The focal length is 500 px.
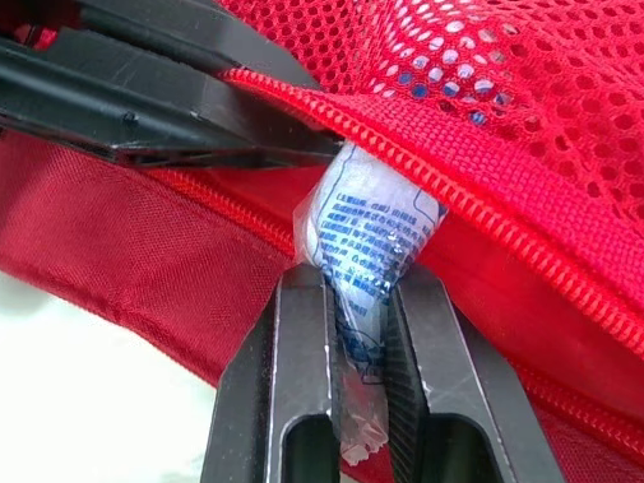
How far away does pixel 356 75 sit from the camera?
0.11 m

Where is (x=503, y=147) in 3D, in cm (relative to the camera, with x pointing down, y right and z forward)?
(-1.6, 3.1, 8.6)

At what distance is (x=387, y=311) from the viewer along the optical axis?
0.257 feet

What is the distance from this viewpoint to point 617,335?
7.3 cm

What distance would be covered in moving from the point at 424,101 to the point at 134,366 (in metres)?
0.09

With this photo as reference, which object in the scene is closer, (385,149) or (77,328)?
(385,149)

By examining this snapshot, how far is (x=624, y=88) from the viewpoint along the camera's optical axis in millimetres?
95

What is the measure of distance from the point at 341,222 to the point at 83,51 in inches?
1.92

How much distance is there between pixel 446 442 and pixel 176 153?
6.0 centimetres

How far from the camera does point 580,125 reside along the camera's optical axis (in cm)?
9.4

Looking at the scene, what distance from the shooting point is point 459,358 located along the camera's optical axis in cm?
6.6

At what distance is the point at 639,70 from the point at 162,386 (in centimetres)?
12.2

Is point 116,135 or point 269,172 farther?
point 269,172

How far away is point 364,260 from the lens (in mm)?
79

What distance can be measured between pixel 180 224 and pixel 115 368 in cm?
3.8

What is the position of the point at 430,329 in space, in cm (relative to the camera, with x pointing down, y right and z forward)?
(1.2, 1.5, 7.0)

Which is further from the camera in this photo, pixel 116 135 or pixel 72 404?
pixel 72 404

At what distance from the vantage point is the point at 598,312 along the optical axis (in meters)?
0.07

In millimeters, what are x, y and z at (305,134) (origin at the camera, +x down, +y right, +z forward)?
(-20, -3, 95)

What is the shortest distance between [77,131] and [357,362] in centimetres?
5.9

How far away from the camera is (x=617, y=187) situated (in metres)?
0.09
